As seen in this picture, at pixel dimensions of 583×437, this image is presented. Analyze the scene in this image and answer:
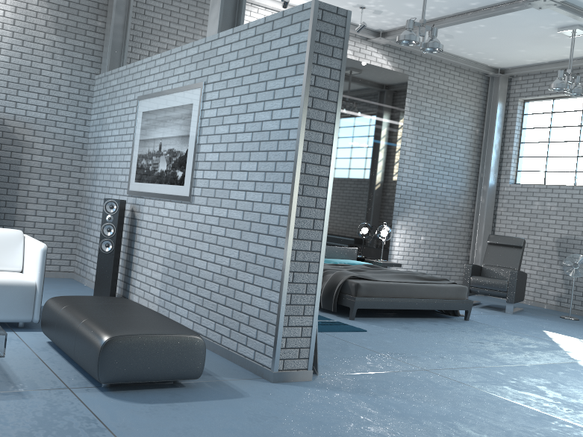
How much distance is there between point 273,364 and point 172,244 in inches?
73.0

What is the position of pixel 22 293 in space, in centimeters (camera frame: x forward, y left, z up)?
(488, 202, -56)

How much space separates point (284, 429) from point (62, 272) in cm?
527

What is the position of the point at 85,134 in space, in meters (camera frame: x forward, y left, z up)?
(7.95, 2.52, 1.03)

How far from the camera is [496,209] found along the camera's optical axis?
39.1 ft

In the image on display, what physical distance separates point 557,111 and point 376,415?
8.92 m

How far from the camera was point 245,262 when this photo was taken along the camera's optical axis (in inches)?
185

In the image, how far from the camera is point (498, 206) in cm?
1189

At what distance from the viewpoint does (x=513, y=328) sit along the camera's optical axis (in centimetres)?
818

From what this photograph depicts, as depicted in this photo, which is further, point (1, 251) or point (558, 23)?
point (558, 23)

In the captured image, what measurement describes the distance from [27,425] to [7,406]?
28 centimetres

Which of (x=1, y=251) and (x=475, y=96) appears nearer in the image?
(x=1, y=251)

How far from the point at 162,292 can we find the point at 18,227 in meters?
2.75

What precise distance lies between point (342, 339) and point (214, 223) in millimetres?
1788

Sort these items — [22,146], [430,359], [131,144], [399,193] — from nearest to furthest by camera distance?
1. [430,359]
2. [131,144]
3. [22,146]
4. [399,193]

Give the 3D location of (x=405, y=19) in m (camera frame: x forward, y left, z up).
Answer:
(9.43, -1.61, 2.83)

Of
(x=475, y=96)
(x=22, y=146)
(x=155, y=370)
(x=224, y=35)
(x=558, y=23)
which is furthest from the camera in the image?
(x=475, y=96)

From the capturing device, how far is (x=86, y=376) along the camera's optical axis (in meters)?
3.91

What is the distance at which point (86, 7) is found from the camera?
7.85 meters

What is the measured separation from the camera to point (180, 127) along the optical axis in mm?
5776

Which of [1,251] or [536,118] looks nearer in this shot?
[1,251]

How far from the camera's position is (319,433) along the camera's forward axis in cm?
343

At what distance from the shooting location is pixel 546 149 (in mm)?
11435
